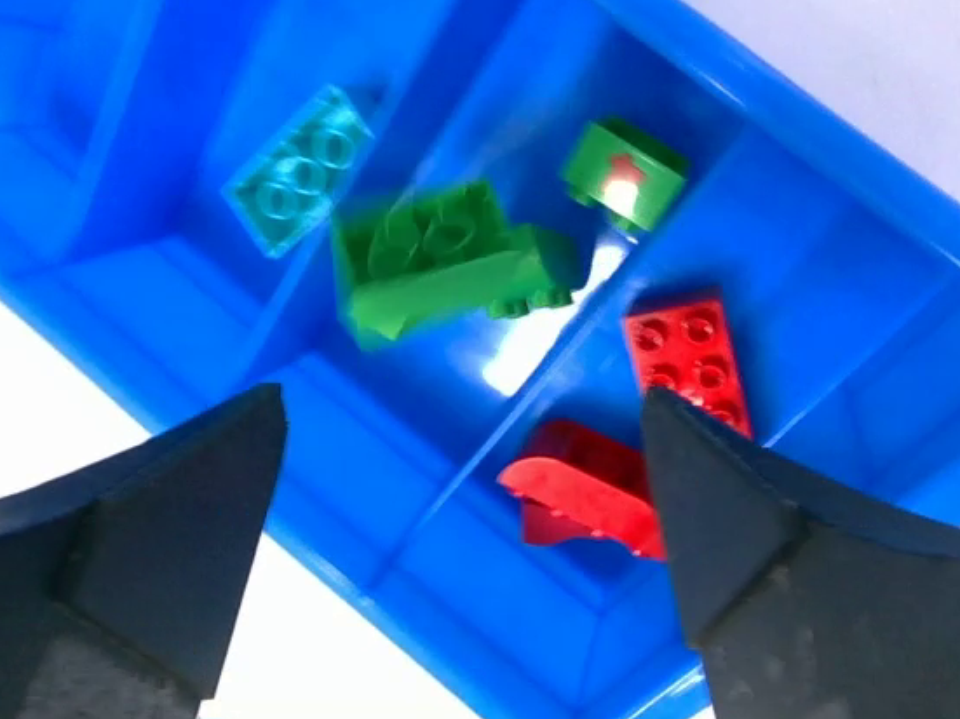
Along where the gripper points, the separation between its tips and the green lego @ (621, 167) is 7.9 centimetres.
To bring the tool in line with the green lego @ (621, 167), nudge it right.
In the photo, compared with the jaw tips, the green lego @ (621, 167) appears higher.
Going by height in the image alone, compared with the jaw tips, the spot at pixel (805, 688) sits lower.
